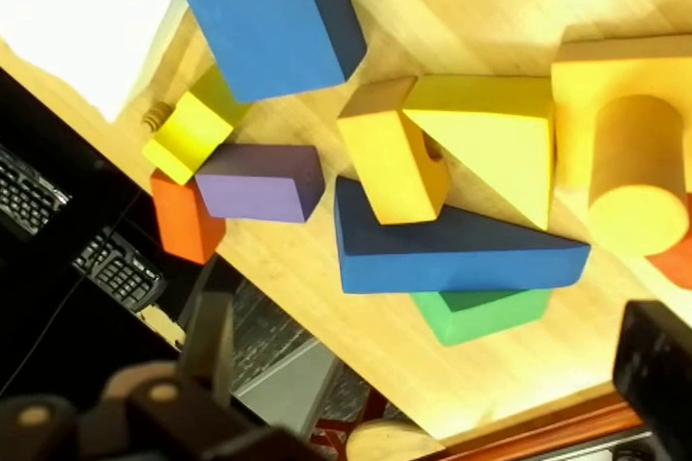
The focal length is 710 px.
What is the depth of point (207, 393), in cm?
11.6
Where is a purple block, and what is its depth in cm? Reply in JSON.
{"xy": [260, 182], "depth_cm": 45.3}
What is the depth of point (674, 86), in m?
0.321
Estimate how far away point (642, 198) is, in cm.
28.6
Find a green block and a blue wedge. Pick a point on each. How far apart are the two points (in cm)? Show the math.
Green block: pixel (486, 316), depth ≈ 45.3 cm
Blue wedge: pixel (464, 272), depth ≈ 43.5 cm
Offset across the image ≈ 3.5 cm
Depth offset = 45.3 - 43.5 = 1.8 cm
Total distance = √(offset across the image² + depth offset²) = √(3.5² + 1.8²) = 3.9 cm
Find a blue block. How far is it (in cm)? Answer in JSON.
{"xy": [276, 23], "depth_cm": 36.9}
